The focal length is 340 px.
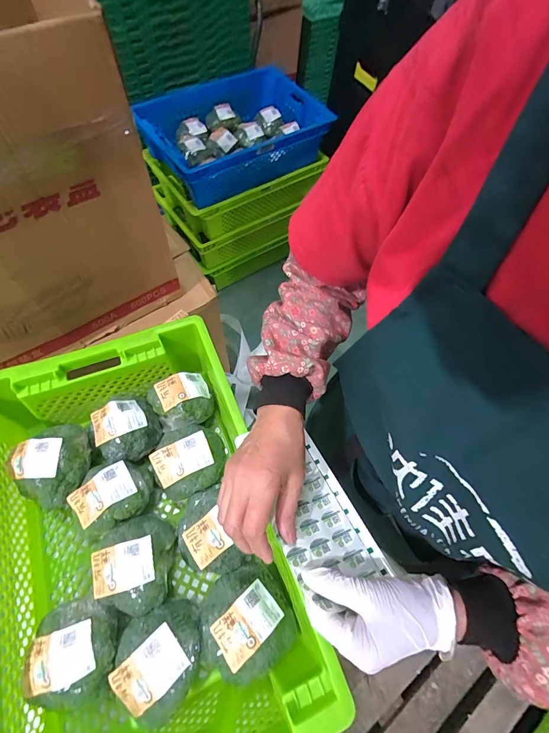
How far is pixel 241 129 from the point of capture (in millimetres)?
1161

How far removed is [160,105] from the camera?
112.4 cm

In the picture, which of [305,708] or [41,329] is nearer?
[305,708]

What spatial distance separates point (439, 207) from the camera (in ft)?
0.707

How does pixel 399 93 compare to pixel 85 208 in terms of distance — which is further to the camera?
pixel 85 208

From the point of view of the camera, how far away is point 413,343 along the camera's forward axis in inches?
9.34

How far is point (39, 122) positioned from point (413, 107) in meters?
0.548

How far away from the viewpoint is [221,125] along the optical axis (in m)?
1.173

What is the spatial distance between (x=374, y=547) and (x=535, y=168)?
0.326 meters

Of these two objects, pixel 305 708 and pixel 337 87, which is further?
pixel 337 87

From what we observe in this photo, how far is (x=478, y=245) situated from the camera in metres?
0.196

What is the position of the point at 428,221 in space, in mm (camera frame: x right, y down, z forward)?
(102, -97, 224)

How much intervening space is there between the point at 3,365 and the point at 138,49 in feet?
3.366

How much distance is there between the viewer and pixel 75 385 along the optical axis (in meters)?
0.585

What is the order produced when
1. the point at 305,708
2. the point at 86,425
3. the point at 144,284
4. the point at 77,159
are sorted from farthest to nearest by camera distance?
the point at 144,284 > the point at 86,425 > the point at 77,159 > the point at 305,708

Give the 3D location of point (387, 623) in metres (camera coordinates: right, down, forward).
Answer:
(0.089, 0.204, 0.268)

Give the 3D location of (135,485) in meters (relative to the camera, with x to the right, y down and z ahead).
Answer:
(-0.226, 0.195, 0.551)

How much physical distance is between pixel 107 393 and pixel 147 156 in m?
0.969

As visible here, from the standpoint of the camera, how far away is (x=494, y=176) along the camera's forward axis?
0.185 metres

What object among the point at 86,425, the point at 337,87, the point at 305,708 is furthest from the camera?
the point at 337,87

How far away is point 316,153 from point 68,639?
140.6 cm

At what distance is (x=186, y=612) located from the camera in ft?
1.620

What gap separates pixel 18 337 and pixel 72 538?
1.312 feet
